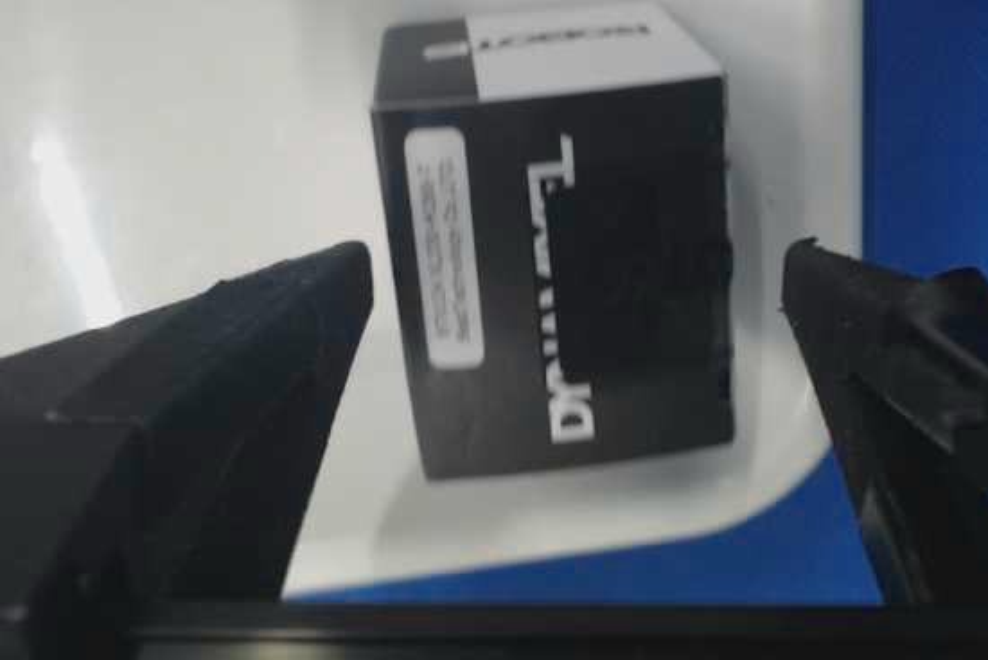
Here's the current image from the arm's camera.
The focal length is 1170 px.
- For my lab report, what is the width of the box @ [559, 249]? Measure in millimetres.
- Approx. 43 mm.
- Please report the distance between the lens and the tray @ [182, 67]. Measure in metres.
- Approx. 0.198 m.
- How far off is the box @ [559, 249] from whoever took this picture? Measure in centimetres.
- Approx. 14.7 cm.
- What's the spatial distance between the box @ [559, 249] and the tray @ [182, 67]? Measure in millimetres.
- Approx. 88 mm.
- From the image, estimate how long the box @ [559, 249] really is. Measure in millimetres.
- Approx. 69 mm.
